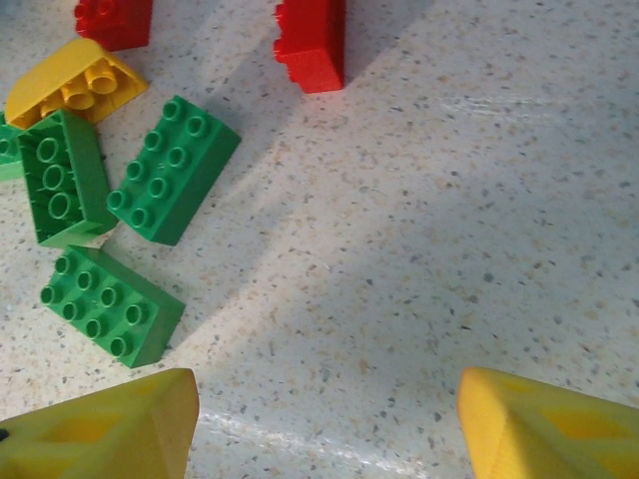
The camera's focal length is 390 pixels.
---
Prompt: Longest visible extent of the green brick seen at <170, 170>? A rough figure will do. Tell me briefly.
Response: I'd guess 62 millimetres.

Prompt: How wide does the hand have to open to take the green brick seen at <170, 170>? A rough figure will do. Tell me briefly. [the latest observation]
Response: My estimate is 35 millimetres.

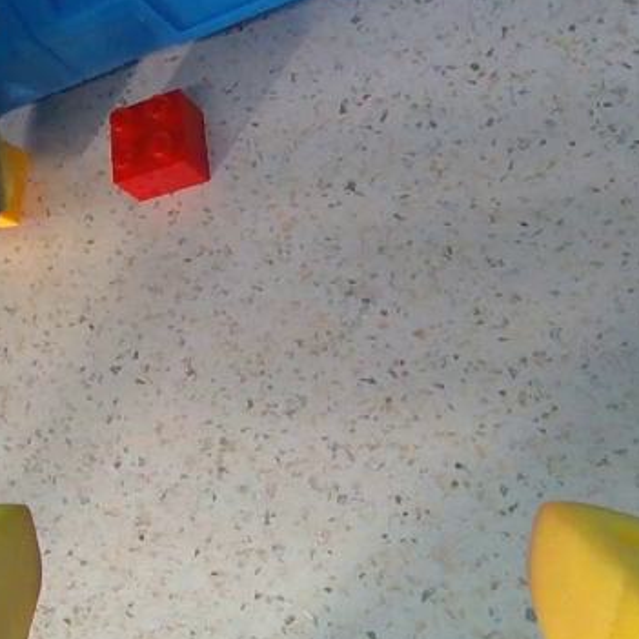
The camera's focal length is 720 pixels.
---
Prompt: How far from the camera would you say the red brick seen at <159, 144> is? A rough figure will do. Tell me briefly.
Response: That's 259 millimetres.

